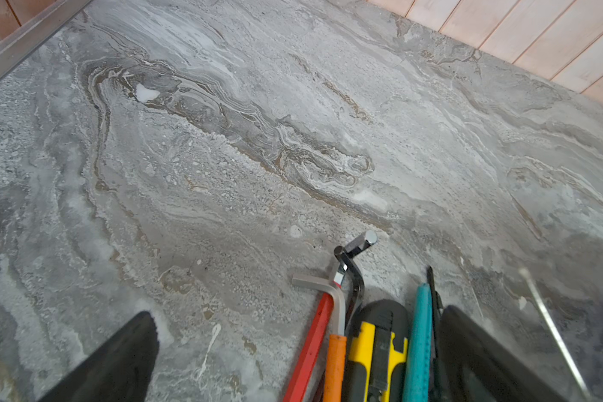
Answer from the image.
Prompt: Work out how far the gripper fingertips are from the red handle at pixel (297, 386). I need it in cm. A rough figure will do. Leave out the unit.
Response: 12

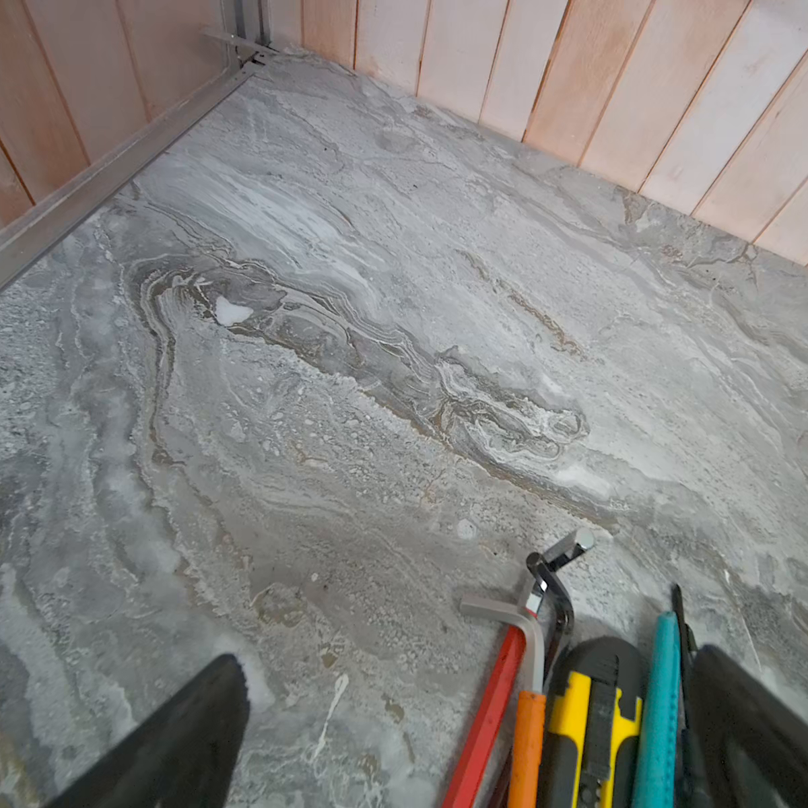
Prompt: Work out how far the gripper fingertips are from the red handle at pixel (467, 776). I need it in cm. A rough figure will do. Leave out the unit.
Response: 12

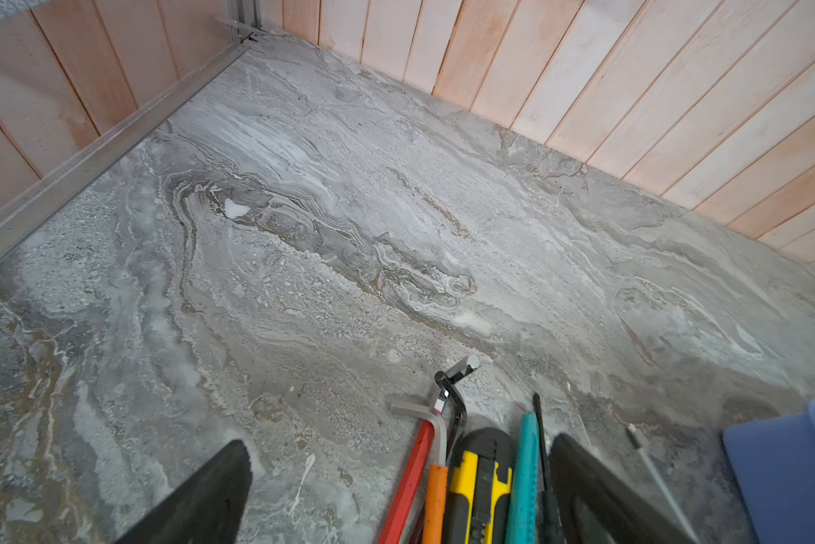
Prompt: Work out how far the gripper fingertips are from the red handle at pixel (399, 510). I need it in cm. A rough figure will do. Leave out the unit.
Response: 12

